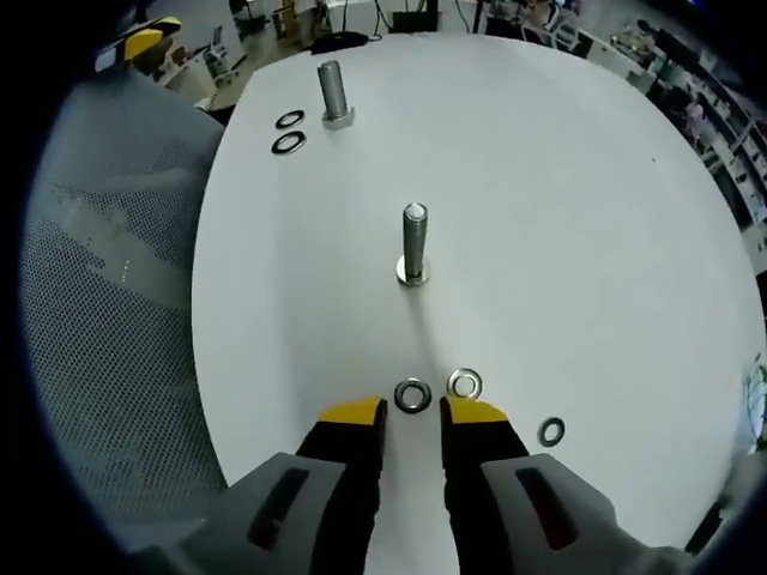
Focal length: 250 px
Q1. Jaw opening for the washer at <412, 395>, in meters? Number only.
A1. 0.021

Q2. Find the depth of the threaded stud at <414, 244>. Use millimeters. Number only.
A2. 109

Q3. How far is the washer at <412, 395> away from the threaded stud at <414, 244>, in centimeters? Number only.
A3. 8.0

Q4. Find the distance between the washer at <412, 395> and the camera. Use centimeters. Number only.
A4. 13.0

